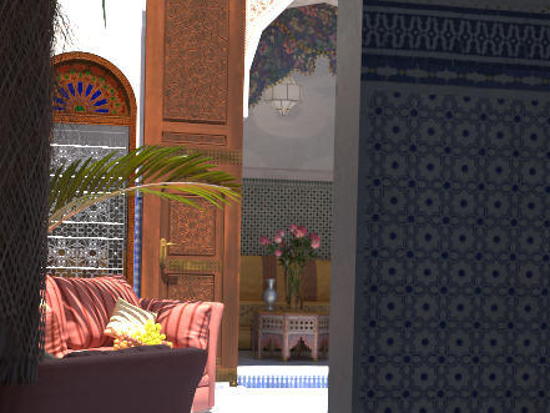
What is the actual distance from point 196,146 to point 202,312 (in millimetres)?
1303

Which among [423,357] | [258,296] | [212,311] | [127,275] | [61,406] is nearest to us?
[423,357]

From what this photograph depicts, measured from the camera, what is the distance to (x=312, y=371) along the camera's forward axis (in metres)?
6.58

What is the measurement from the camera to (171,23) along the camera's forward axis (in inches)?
248

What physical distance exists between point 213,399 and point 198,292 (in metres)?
1.01

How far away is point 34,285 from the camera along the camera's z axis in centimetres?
206

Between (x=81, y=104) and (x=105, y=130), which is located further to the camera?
(x=105, y=130)

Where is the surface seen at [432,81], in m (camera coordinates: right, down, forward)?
(0.26, -0.20, 1.82)

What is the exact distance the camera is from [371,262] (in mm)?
1783

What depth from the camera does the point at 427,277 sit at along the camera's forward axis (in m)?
1.80

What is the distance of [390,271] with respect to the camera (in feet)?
5.87

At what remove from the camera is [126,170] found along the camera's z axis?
5510 mm

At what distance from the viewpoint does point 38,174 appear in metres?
2.06

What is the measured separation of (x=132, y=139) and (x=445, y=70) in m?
4.64

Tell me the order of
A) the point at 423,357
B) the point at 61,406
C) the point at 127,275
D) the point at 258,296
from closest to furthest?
the point at 423,357
the point at 61,406
the point at 127,275
the point at 258,296

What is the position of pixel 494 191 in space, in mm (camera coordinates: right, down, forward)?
(368, -24, 1829)

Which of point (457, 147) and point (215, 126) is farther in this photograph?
point (215, 126)

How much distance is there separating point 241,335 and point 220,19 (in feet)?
8.55

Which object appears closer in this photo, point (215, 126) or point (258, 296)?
point (215, 126)

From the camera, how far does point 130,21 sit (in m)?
6.36

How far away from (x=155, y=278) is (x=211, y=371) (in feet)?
3.23

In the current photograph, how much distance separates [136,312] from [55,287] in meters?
0.43

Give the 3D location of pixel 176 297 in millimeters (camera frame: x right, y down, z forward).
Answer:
(-564, 525, 6258)
